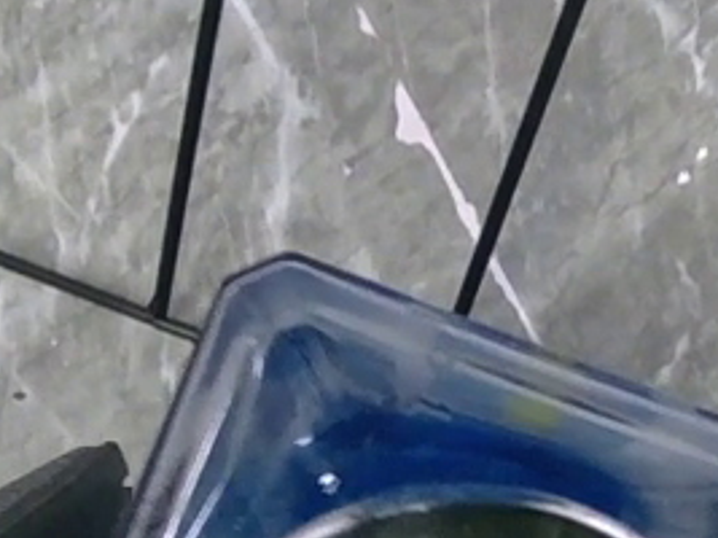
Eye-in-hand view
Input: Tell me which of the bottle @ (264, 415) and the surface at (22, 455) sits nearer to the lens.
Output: The bottle @ (264, 415), it seems.
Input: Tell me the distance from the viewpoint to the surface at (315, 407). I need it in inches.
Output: The surface at (315, 407) sits about 4.6 in away.
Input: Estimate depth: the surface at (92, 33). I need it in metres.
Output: Roughly 0.396 m from the viewpoint.
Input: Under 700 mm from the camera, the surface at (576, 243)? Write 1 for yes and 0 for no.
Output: 1
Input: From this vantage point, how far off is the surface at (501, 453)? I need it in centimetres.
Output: Estimated at 11.7 cm.
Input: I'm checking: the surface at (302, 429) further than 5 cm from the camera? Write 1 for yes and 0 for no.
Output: 1
